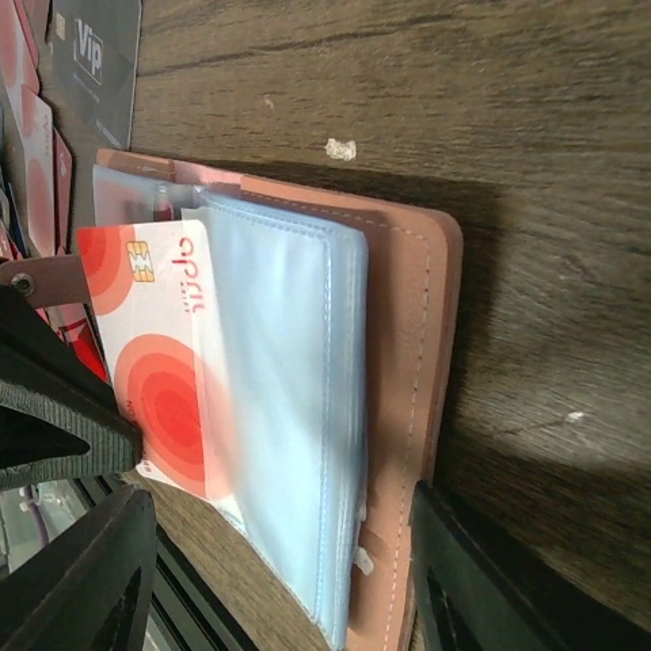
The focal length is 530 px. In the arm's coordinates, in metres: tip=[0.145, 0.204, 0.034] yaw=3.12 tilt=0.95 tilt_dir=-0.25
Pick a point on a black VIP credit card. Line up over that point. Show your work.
Black VIP credit card: pixel (96, 34)
Spot straight below the gripper: (343, 490)
Gap right in the image ≈ -0.137 m
Gap up in the image ≈ 0.110 m
Image right, in the arm's axes = (cos(yaw), sin(yaw)) = (cos(3.12), sin(3.12)) = (-1.000, 0.022)
Image up, in the arm's axes = (-sin(yaw), cos(yaw)) = (-0.022, -1.000)
Move = gap right × image right + gap up × image up = -0.137 × (-1.000, 0.022) + 0.110 × (-0.022, -1.000) = (0.135, -0.113) m
Goal = tip + move = (0.145, 0.204) + (0.135, -0.113) = (0.280, 0.091) m
Length of the move = √(0.135² + (-0.113)²) = 0.176 m
Lined up before moving (within 0.02 m)? 0.176 ≥ 0.02, so no
